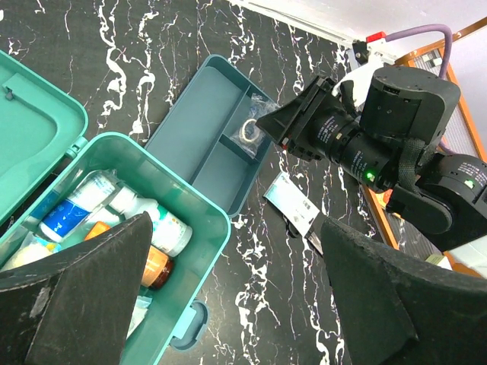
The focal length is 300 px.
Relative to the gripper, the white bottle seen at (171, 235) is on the left.
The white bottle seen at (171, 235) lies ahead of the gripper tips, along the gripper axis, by 4 in.
